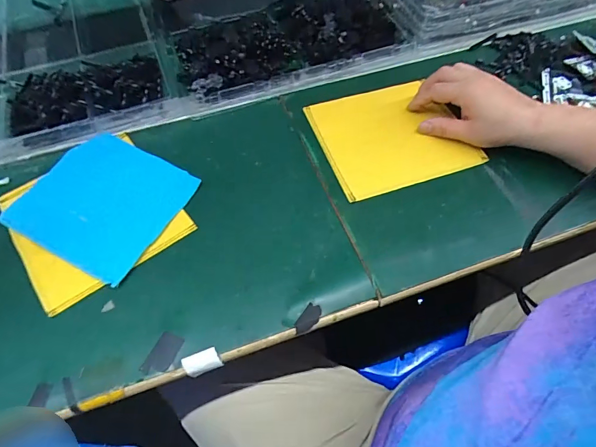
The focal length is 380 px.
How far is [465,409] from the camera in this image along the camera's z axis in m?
0.235

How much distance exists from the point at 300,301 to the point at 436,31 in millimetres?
434

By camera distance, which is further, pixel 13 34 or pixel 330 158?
pixel 13 34

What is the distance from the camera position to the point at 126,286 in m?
0.360

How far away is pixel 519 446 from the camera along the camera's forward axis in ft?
0.633

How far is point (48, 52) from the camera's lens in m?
0.601

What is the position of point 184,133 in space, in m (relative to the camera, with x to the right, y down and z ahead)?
(-0.141, -0.111, 0.471)

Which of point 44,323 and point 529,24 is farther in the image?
point 529,24

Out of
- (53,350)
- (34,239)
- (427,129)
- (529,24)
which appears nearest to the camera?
(53,350)

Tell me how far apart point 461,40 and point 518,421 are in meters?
0.523

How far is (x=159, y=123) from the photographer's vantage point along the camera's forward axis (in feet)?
1.568

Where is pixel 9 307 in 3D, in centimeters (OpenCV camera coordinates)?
(-26.8, 7.8, 35.2)

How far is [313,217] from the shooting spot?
39.3 cm

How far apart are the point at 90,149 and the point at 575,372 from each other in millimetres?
492

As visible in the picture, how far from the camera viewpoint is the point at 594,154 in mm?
410

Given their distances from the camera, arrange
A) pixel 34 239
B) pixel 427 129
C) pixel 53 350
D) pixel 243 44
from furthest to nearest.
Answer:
pixel 243 44, pixel 427 129, pixel 34 239, pixel 53 350

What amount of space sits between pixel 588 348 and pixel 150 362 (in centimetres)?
31.9

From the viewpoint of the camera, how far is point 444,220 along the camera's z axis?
1.283 ft

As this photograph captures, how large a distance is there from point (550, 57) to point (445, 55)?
0.138 meters

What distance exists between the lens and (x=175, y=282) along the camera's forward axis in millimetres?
362

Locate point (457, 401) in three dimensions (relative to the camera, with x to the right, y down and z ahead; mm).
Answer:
(103, 115, 247)

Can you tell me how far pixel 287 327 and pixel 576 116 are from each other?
36.1cm

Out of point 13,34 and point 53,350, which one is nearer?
point 53,350
